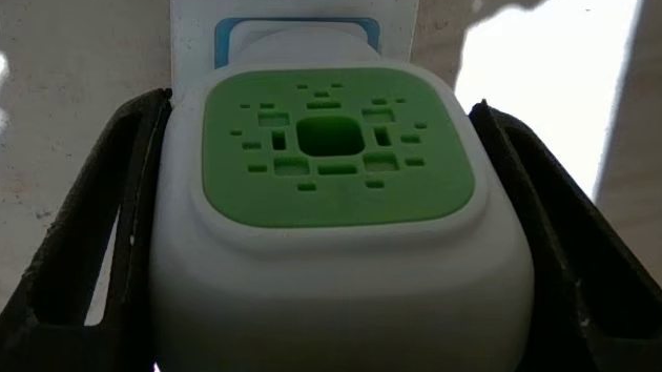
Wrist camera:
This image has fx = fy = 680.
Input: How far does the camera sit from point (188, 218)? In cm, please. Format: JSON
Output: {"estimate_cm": 7.9}
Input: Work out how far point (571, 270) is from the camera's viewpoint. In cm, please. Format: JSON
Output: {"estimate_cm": 8.2}
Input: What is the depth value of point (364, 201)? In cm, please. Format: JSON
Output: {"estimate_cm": 8.0}
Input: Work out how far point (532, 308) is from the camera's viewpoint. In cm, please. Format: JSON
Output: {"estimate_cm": 8.6}
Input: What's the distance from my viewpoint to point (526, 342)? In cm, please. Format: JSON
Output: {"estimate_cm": 8.7}
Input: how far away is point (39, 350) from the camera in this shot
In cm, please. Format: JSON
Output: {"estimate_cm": 6.8}
